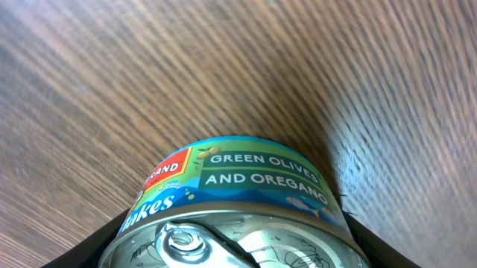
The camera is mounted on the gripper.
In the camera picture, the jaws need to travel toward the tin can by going up.
